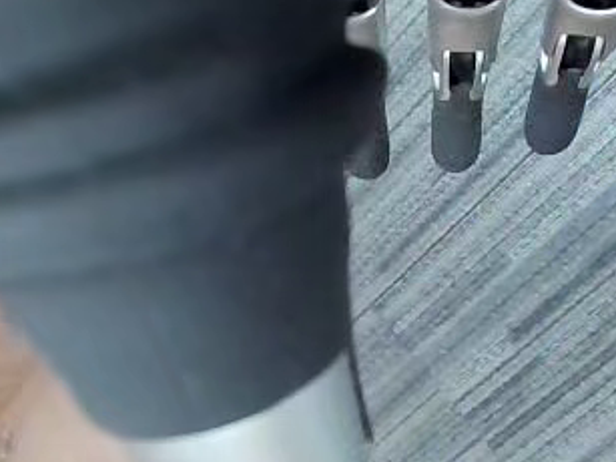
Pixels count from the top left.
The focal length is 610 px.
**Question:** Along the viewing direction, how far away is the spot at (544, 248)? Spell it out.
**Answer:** Fifty-eight centimetres

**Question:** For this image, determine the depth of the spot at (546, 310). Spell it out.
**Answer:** Fifty-eight centimetres

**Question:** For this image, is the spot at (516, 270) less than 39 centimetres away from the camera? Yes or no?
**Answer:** No

